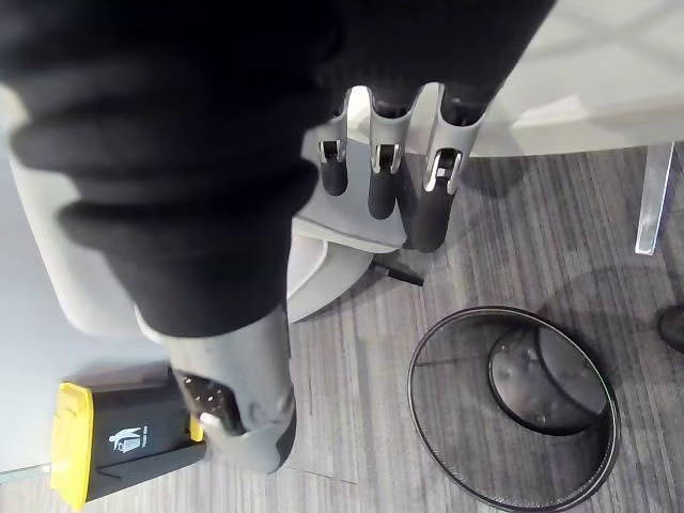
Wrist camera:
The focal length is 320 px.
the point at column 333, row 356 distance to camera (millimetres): 890
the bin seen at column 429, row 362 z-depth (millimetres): 713
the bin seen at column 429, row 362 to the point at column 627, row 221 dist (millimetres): 436
